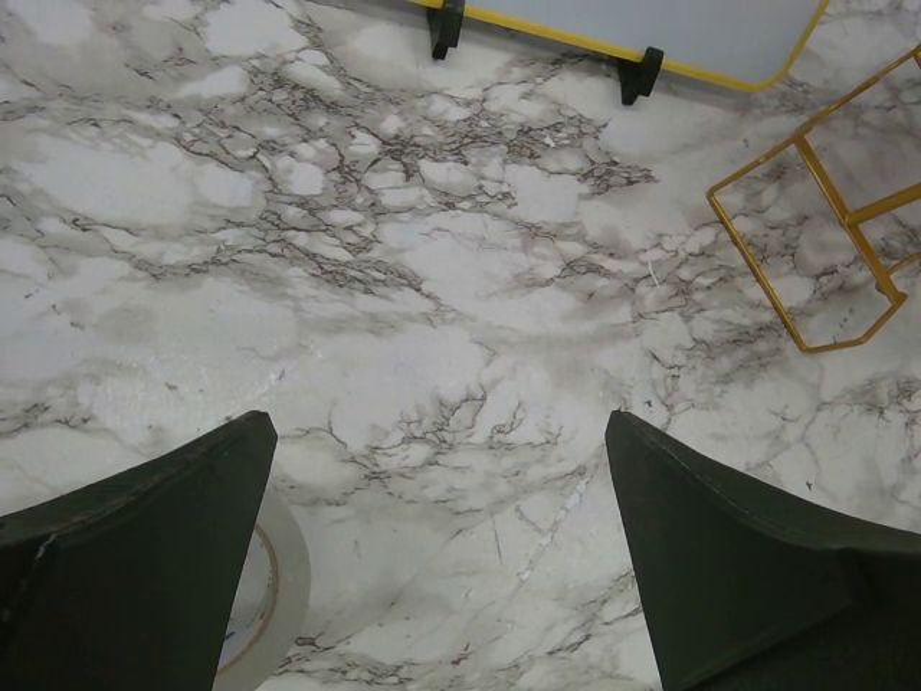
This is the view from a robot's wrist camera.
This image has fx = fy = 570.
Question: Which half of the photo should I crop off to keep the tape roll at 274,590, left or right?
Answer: right

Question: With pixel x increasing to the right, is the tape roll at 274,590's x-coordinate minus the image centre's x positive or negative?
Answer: negative

